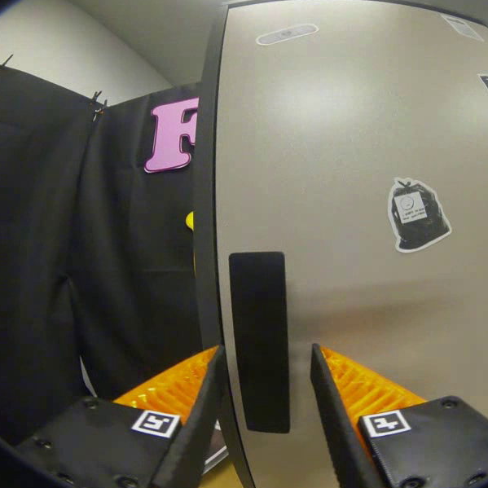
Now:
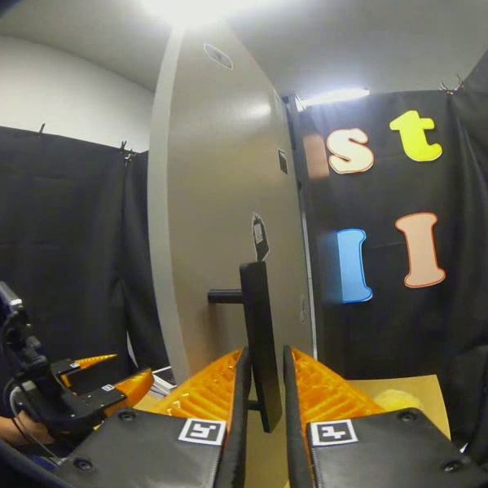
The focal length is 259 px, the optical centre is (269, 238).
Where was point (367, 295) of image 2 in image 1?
hidden
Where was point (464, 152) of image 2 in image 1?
hidden
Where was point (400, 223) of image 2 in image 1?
hidden
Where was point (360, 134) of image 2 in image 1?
hidden
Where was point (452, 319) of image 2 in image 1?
hidden
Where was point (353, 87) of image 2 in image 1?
hidden
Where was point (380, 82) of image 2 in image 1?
hidden
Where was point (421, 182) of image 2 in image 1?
hidden
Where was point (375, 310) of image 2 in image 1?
hidden
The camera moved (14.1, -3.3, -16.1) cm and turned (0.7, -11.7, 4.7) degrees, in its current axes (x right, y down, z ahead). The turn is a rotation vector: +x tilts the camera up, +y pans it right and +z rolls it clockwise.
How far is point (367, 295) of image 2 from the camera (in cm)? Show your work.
Match in image 1: hidden, so can't triangulate
Depth ≈ 88.5 cm
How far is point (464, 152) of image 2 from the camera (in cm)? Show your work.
Match in image 1: hidden, so can't triangulate
Depth ≈ 80.4 cm
